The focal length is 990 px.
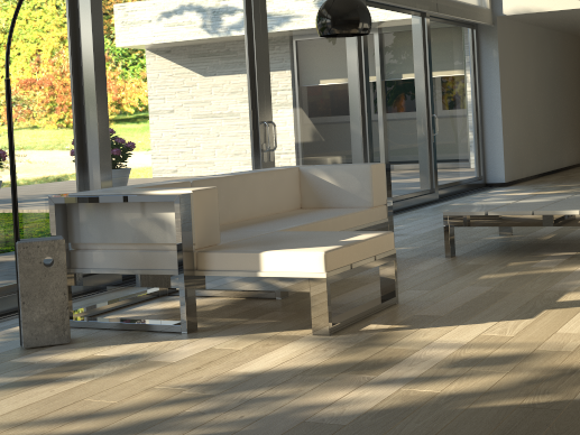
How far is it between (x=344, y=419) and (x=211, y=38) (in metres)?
4.38

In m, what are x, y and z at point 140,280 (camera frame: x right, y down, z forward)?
(-0.71, 0.30, 4.88)

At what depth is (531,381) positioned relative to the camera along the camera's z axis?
11.3 ft

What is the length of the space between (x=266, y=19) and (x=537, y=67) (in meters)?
7.53

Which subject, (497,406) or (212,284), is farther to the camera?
(212,284)

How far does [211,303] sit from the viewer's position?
544 cm

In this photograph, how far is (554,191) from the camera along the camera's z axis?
11497 millimetres

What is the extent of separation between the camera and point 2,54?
5483 mm

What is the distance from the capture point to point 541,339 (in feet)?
13.3

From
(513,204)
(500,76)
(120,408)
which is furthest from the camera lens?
(500,76)

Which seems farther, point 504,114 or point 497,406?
point 504,114

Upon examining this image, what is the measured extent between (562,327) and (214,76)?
363 centimetres

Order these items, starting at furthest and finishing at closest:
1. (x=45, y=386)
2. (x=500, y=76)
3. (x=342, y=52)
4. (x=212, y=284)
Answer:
(x=500, y=76) → (x=342, y=52) → (x=212, y=284) → (x=45, y=386)

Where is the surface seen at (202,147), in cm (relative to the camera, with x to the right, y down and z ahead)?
(-60, -49, 696)

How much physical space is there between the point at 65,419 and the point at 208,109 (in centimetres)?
388

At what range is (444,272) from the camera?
5.94m

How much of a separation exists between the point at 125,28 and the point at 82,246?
69.2 inches

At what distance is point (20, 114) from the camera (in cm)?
560

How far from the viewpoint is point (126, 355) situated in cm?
430

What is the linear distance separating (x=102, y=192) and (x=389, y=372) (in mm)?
1931

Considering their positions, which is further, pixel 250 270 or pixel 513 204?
pixel 513 204

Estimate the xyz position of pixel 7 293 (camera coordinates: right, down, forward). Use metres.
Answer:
(-1.51, 0.40, 5.53)

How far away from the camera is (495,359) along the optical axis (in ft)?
12.4
